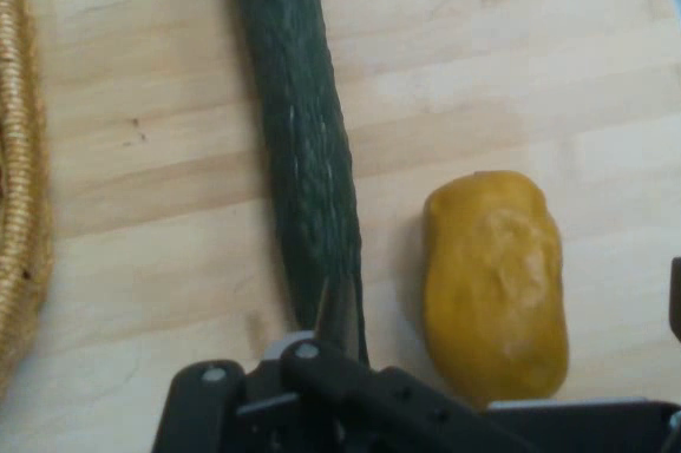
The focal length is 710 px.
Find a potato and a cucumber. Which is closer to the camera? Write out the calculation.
Potato: at (496, 283), depth: about 26.6 cm
Cucumber: at (289, 87), depth: about 30.1 cm
Compare the depths: 26.6 < 30.1
Closer: potato
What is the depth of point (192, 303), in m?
0.31
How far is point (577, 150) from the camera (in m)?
0.33
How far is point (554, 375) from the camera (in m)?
0.27
